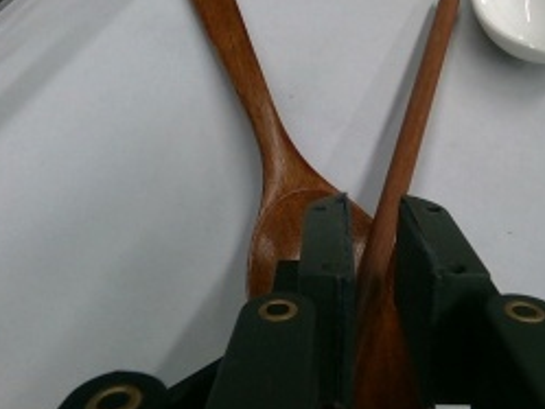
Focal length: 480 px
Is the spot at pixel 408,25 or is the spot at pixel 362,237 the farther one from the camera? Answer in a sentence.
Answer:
Between the spot at pixel 408,25 and the spot at pixel 362,237, the greater distance from the camera belongs to the spot at pixel 408,25.
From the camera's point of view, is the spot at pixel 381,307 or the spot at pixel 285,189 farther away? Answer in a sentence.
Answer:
From the camera's viewpoint, the farther of the spot at pixel 285,189 and the spot at pixel 381,307 is the spot at pixel 285,189.
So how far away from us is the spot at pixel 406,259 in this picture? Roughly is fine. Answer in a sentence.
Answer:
Looking through the camera, the spot at pixel 406,259 is about 9 centimeters away.
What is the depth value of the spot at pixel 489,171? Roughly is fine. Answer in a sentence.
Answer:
By my estimate, the spot at pixel 489,171 is 15 centimeters from the camera.
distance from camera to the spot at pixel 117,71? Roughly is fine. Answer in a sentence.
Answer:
The distance between the camera and the spot at pixel 117,71 comes out to 16 centimeters.
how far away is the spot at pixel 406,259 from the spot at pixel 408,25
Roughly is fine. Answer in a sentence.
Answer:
In the real scene, the spot at pixel 408,25 and the spot at pixel 406,259 are separated by 12 centimeters, point to point.
